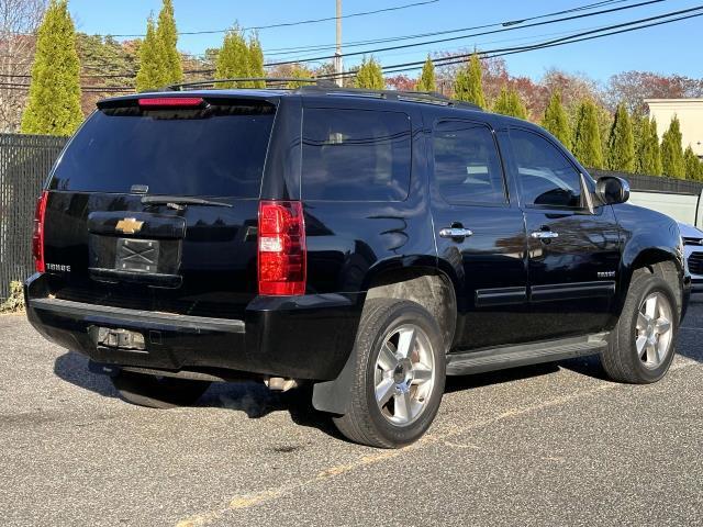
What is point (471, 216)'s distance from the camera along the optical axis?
5.77 metres

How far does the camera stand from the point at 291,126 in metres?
4.91

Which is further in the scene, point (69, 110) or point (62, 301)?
point (69, 110)

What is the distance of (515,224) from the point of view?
19.9 feet

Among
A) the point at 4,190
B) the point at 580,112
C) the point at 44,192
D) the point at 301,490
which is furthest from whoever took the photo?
the point at 580,112

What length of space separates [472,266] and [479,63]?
74.7 ft

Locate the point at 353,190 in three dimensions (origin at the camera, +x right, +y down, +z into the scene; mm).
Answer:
(9, -387, 5117)

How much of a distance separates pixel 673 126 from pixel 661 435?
3490 centimetres

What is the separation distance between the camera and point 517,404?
254 inches

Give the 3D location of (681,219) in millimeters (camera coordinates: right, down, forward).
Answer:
(5768, -777, 16859)

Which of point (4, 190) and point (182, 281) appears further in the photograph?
point (4, 190)

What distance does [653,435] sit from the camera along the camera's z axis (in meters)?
5.66

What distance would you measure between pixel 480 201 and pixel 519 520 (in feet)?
7.63

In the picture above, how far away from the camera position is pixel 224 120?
16.6 ft

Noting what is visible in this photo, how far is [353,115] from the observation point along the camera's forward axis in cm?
530

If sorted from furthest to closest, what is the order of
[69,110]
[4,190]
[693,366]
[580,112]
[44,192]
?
[580,112], [69,110], [4,190], [693,366], [44,192]

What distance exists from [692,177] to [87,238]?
128 ft

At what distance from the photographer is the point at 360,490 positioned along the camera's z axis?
15.0 feet

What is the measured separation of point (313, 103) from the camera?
5.09m

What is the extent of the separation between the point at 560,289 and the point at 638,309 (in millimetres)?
1021

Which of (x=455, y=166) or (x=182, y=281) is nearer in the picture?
(x=182, y=281)

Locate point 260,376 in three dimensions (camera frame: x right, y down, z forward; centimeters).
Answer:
(-47, 58, 500)

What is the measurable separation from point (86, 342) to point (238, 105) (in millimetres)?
1493
